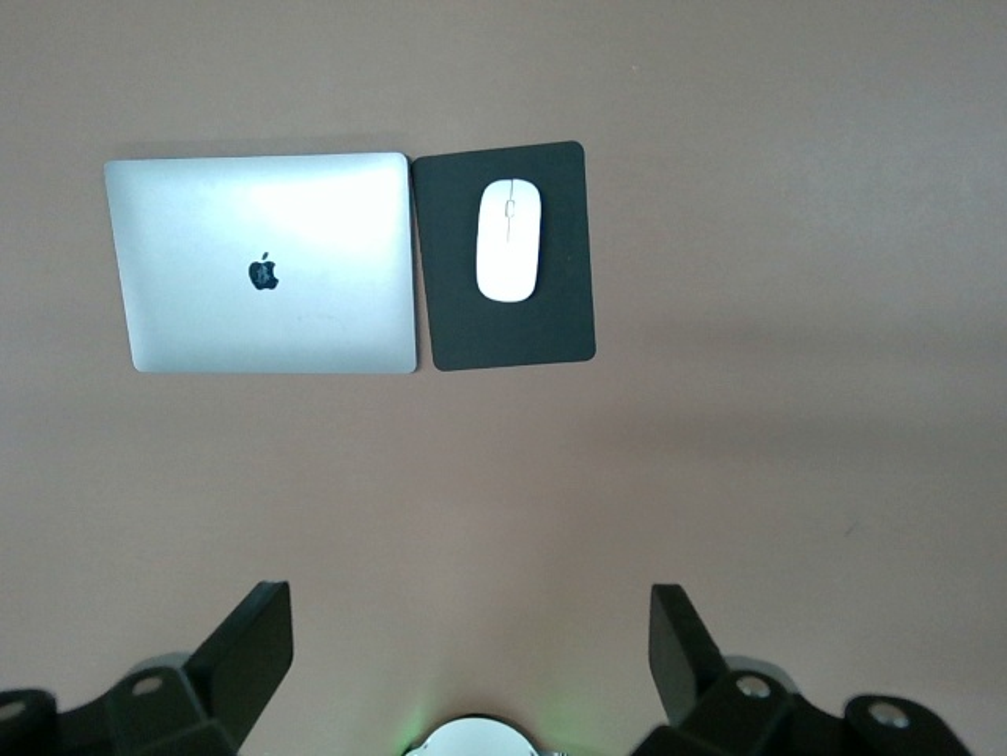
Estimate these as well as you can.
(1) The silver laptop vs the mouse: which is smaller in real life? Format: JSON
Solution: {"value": "mouse"}
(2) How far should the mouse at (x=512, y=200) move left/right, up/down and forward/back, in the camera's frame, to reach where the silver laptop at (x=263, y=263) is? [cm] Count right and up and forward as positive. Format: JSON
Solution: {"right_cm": -24.7, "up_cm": -5.2, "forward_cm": 3.2}
